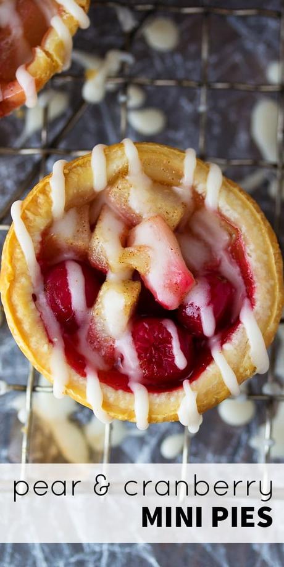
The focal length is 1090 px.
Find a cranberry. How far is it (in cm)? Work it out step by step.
Pixel: (64, 294)
Edge pixels: (65, 330), (77, 262)
Size in pixels = sqrt((77 - 65)^2 + (330 - 262)^2) = 69 px
True size ≈ 1.6 cm
Depth = focal length * true size / size in pixels = 1090 * 1.6 / 69 = 25.3 cm
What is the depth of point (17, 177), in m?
0.305
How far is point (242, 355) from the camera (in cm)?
25.6
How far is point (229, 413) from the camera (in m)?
0.302
